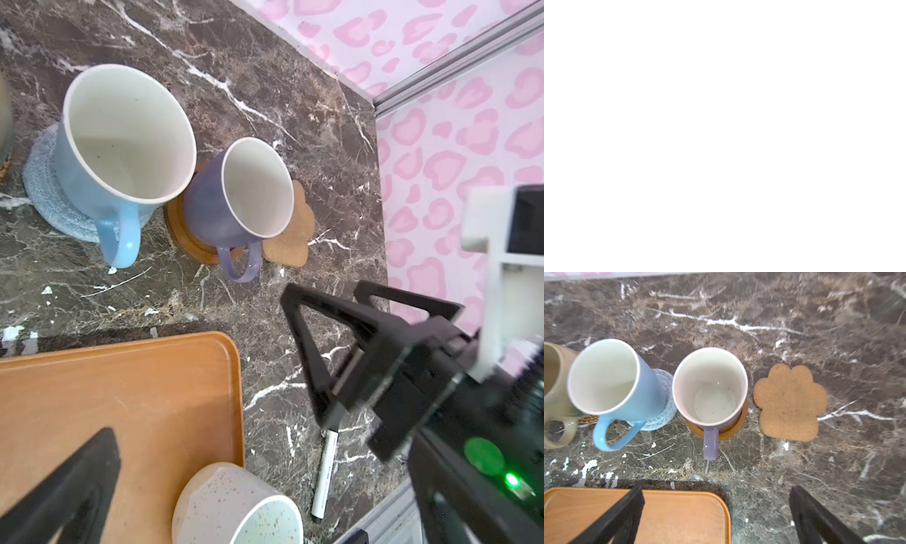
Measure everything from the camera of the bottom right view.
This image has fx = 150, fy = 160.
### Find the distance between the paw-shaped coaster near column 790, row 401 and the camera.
The range from the camera to the paw-shaped coaster near column 790, row 401 is 25.0 centimeters.

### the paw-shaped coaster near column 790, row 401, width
Width-wise, the paw-shaped coaster near column 790, row 401 comes in at 11.8 centimeters.

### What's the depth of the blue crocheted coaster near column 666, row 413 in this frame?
Seen from the camera, the blue crocheted coaster near column 666, row 413 lies at a depth of 26.2 centimeters.

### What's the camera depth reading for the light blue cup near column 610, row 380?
The light blue cup near column 610, row 380 is at a depth of 21.5 centimeters.

